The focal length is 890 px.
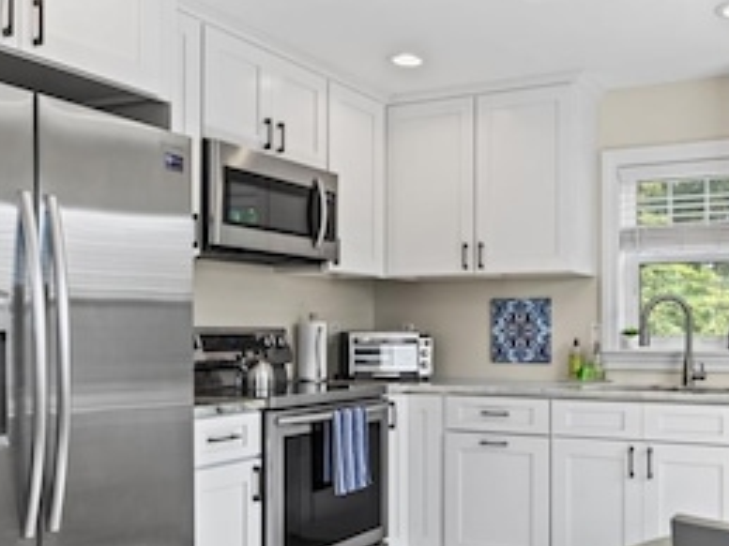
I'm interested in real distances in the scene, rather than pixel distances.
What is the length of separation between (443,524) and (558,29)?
232 cm

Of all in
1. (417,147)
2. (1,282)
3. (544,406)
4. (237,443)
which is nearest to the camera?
(1,282)

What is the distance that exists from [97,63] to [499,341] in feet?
8.46

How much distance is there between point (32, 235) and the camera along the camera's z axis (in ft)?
8.13

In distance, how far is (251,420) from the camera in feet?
11.0

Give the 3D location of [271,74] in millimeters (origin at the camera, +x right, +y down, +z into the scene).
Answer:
(-365, -842, 4079)

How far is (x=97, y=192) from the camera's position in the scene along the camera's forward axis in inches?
106

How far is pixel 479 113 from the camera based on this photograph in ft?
15.0

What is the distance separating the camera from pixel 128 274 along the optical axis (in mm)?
2740

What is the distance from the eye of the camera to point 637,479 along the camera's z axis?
365cm

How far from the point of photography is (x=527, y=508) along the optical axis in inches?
155

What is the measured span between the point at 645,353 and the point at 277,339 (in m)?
1.82

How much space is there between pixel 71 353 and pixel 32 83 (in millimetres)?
1063

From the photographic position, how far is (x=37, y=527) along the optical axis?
96.1 inches

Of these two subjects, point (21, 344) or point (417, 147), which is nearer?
point (21, 344)

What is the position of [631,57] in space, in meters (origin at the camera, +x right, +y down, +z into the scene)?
(1.25, -1.00, 4.05)

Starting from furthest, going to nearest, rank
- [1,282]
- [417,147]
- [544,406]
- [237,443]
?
[417,147] → [544,406] → [237,443] → [1,282]

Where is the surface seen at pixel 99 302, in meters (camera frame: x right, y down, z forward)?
(-0.70, 0.09, 2.65)

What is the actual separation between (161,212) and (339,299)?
2.16 metres

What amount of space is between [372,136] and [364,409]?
1566 millimetres

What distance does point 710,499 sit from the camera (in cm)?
345

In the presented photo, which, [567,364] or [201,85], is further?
[567,364]

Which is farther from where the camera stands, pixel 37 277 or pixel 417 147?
pixel 417 147
